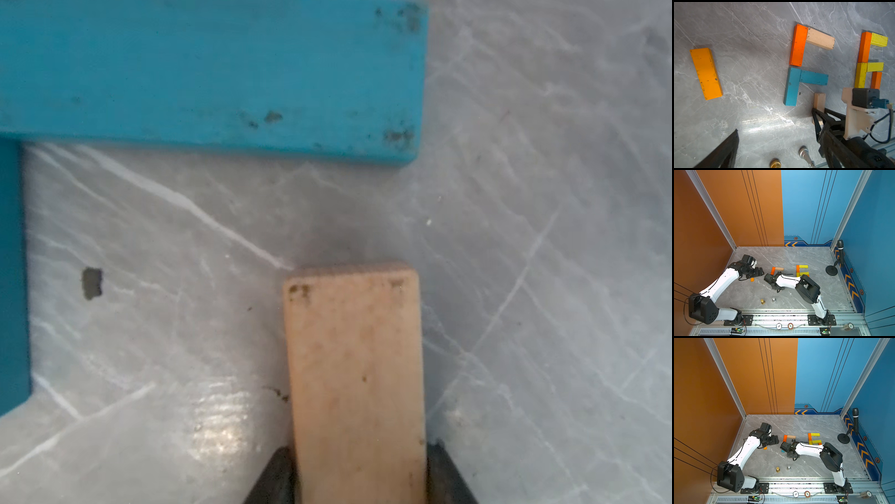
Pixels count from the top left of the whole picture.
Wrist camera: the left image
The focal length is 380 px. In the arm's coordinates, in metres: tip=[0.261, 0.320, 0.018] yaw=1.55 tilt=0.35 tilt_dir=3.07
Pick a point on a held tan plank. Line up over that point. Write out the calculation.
Held tan plank: at (355, 344)
Spot straight below the gripper: (363, 469)
Gap right in the image: about -0.003 m
Gap up in the image: about 0.034 m
Image right, in the arm's axes = (cos(yaw), sin(yaw)) = (cos(1.55), sin(1.55)) = (0.021, 1.000)
Image up, in the arm's axes = (-sin(yaw), cos(yaw)) = (-1.000, 0.021)
Move = gap right * image right + gap up * image up = -0.003 * (0.021, 1.000) + 0.034 * (-1.000, 0.021) = (-0.034, -0.002) m
Target = tip + move = (0.261, 0.320) + (-0.034, -0.002) = (0.227, 0.318) m
Length of the move = sqrt((-0.034)^2 + (-0.002)^2) = 0.034 m
Lined up before the move (within 0.02 m)? 0.034 >= 0.02, so no
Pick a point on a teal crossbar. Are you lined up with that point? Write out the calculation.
Teal crossbar: at (184, 67)
Spot straight below the gripper: (363, 469)
Gap right in the image: about -0.036 m
Gap up in the image: about 0.086 m
Image right, in the arm's axes = (cos(yaw), sin(yaw)) = (cos(1.55), sin(1.55)) = (0.021, 1.000)
Image up, in the arm's axes = (-sin(yaw), cos(yaw)) = (-1.000, 0.021)
Move = gap right * image right + gap up * image up = -0.036 * (0.021, 1.000) + 0.086 * (-1.000, 0.021) = (-0.087, -0.034) m
Target = tip + move = (0.261, 0.320) + (-0.087, -0.034) = (0.174, 0.286) m
Length of the move = sqrt((-0.087)^2 + (-0.034)^2) = 0.093 m
Lined up (within 0.02 m)? 0.093 >= 0.02, so no
